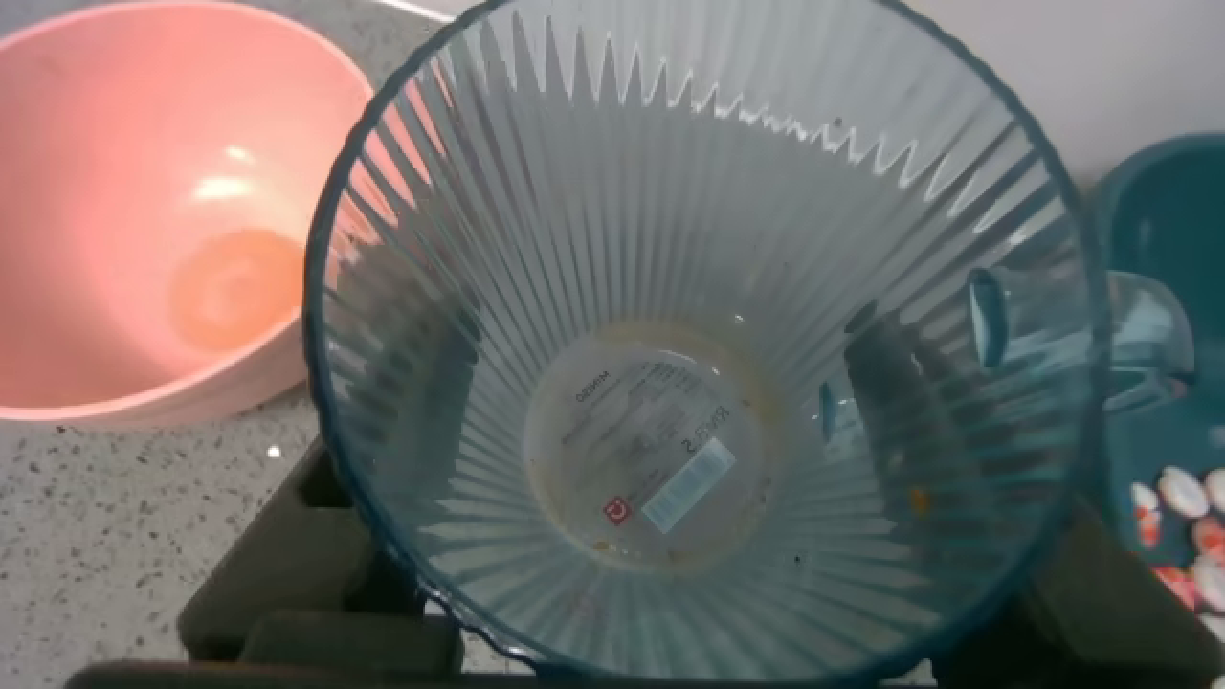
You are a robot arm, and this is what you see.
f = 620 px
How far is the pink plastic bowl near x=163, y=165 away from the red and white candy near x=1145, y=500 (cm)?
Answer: 38.3
